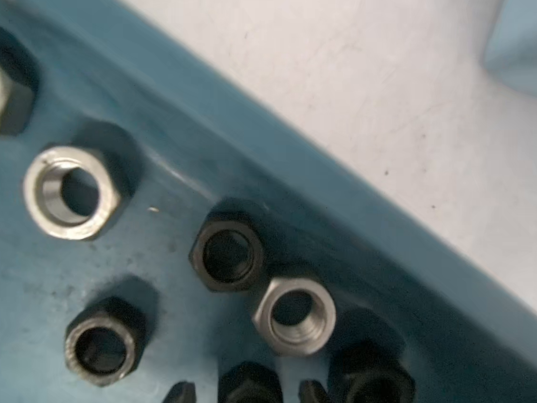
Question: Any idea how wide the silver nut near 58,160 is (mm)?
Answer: Around 23mm.

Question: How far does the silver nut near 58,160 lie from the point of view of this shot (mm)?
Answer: Around 85mm.

